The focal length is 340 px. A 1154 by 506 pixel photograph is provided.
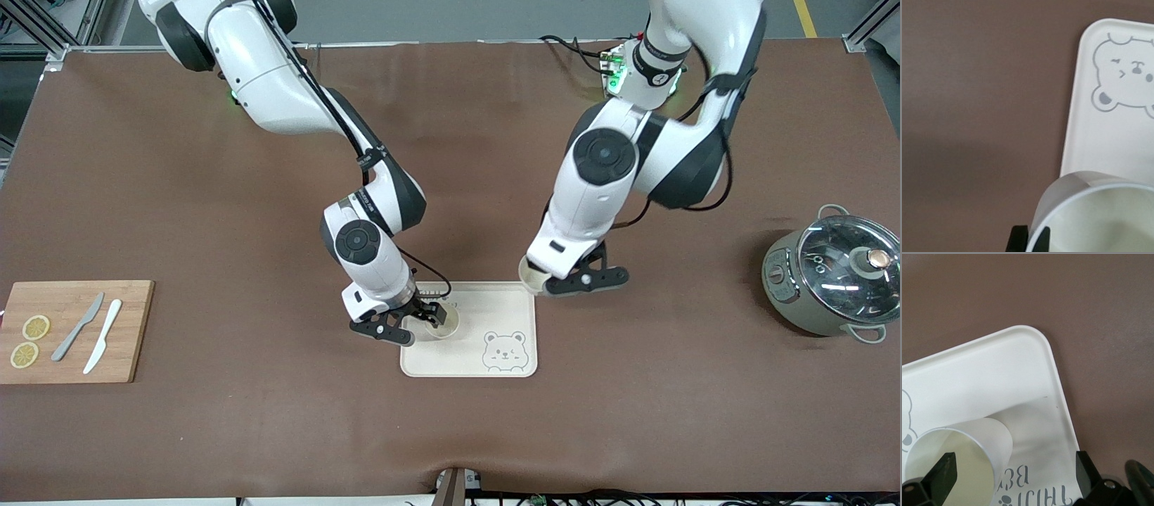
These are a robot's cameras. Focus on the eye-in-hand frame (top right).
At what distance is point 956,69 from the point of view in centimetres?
41.1

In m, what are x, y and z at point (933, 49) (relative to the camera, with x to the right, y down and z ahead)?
(-0.112, -0.090, 0.413)

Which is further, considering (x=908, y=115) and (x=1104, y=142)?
(x=908, y=115)

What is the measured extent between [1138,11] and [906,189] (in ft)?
1.144

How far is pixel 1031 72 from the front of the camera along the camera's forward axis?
40.2 centimetres

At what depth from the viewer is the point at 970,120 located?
413 mm

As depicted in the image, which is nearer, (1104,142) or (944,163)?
(1104,142)

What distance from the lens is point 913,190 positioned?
426 mm

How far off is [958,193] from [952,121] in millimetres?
88

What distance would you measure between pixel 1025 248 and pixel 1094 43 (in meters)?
0.298

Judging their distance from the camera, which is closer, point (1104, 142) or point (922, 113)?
point (1104, 142)

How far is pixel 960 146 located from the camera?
41.7 cm

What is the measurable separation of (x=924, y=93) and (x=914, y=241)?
18.3cm

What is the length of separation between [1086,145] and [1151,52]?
13.0cm

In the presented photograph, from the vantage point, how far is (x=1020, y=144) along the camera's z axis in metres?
0.408

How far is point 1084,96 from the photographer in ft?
1.290

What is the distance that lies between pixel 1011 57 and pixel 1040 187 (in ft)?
0.516

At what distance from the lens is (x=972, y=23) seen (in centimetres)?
40.6

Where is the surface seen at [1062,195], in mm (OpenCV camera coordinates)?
(16, 31, 151)

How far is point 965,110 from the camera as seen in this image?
1.356 feet

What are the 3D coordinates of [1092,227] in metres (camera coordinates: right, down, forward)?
(0.039, 0.061, 0.203)
